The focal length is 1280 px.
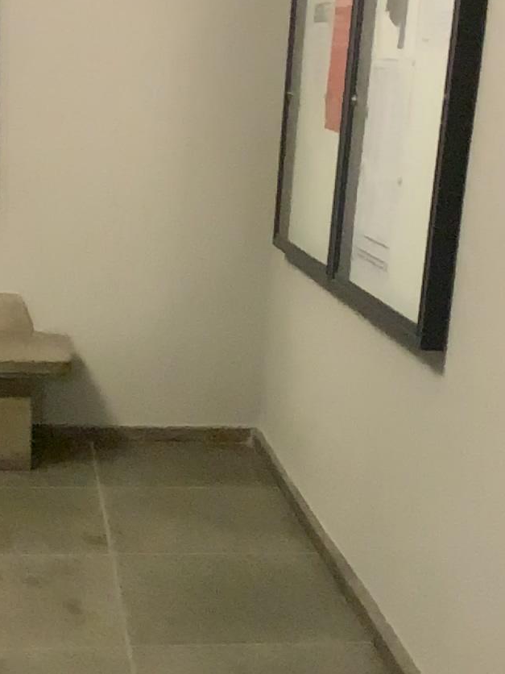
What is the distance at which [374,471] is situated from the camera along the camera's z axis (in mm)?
3639

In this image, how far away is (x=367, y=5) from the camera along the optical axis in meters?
3.90

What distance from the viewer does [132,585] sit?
12.2 feet

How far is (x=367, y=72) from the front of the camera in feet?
12.7

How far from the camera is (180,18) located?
503 centimetres

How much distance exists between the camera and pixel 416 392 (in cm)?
330

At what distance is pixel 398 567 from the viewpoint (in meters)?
3.39

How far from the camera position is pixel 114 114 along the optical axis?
5015mm

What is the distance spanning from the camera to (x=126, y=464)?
487cm
